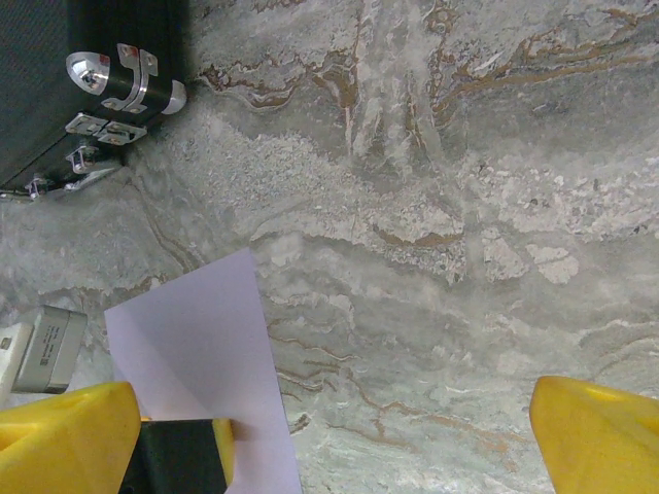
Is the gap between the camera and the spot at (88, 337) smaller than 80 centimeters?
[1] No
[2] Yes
2
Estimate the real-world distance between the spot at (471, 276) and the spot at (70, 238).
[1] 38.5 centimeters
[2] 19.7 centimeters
1
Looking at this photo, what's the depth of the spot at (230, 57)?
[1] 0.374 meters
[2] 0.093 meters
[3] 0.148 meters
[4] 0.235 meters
4
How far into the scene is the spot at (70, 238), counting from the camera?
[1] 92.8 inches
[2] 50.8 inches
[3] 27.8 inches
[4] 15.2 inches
4
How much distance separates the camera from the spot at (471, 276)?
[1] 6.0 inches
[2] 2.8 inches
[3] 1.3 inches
1
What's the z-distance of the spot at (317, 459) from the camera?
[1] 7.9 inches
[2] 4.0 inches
1
